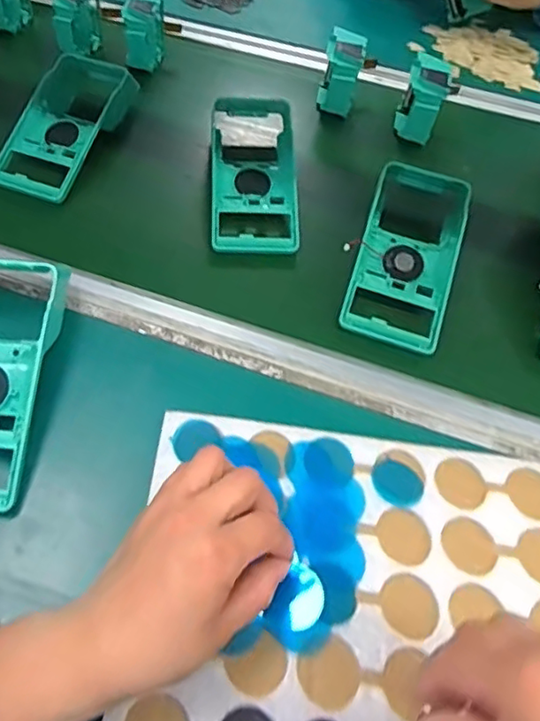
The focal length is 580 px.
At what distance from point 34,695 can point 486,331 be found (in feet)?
1.39

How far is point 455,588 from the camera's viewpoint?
39.2 centimetres

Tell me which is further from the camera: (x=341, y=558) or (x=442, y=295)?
(x=442, y=295)

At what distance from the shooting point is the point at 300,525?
0.40m

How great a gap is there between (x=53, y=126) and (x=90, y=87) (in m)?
0.10

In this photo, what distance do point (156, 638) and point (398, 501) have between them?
0.19 m

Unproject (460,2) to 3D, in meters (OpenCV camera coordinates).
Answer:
(0.274, -0.516, 0.794)

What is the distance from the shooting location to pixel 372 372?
0.48 m

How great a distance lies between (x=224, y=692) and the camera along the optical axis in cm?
34.7

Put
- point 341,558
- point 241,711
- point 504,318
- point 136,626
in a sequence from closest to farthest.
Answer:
point 136,626
point 241,711
point 341,558
point 504,318

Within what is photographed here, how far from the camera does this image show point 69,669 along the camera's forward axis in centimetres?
27.4

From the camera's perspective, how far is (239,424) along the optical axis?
0.43 metres

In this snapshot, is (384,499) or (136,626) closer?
(136,626)

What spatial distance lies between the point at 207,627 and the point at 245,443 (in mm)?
144

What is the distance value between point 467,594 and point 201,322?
0.862 ft

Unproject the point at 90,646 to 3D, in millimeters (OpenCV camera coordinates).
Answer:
(-82, 126, 278)

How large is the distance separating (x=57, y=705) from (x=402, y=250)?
0.41m

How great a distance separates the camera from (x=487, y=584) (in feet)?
1.30

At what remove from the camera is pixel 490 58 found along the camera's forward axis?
0.75 meters

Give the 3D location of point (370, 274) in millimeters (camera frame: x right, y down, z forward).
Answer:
(87, -77, 510)

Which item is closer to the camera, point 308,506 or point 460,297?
point 308,506

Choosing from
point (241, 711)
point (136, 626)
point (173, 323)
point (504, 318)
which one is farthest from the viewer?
point (504, 318)

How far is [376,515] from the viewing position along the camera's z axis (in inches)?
16.04
